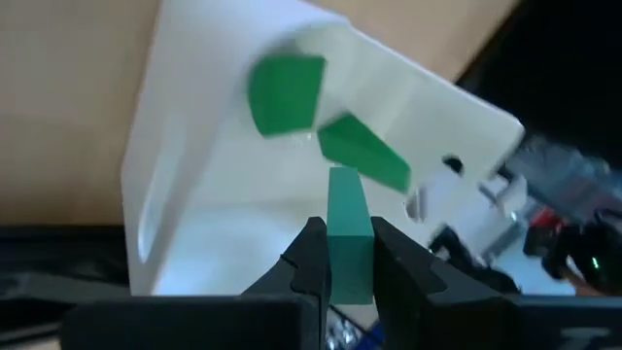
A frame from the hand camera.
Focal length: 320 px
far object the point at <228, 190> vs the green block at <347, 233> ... point at <228, 190>
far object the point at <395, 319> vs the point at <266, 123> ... point at <266, 123>
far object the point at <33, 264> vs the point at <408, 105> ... point at <408, 105>
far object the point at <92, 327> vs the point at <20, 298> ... point at <20, 298>
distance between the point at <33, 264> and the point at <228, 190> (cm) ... 9
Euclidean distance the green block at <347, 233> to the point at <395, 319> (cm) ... 3
